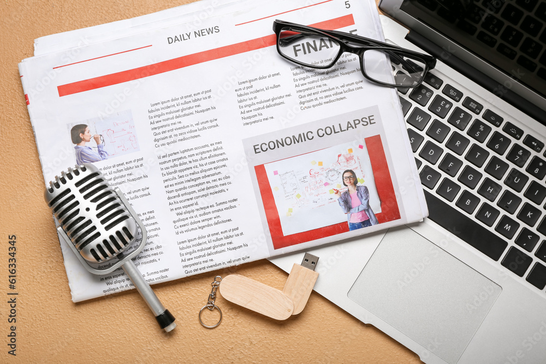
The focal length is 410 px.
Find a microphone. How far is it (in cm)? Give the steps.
Location: (101, 228)
Edges: (62, 171), (172, 328)
Size in the image = sqrt((172 - 62)^2 + (328 - 171)^2) = 192 px
True size: about 15.0 cm
Depth = focal length * true size / size in the image = 410 * 15.0 / 192 = 32.0 cm
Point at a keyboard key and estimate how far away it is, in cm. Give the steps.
Location: (465, 227)
Edges: (425, 197), (501, 253)
Size in the image = sqrt((501 - 425)^2 + (253 - 197)^2) = 94 px
True size: about 7.6 cm
Depth = focal length * true size / size in the image = 410 * 7.6 / 94 = 33.1 cm
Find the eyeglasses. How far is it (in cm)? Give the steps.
Location: (361, 46)
Edges: (273, 30), (427, 71)
Size in the image = sqrt((427 - 273)^2 + (71 - 30)^2) = 159 px
True size: about 13.7 cm
Depth = focal length * true size / size in the image = 410 * 13.7 / 159 = 35.3 cm
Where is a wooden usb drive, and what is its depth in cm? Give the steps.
Location: (271, 294)
Edges: (224, 298), (314, 285)
Size in the image = sqrt((314 - 224)^2 + (298 - 285)^2) = 91 px
True size: about 7.7 cm
Depth = focal length * true size / size in the image = 410 * 7.7 / 91 = 34.7 cm
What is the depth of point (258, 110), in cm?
35.5
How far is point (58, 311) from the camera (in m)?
0.360
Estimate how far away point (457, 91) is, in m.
0.338
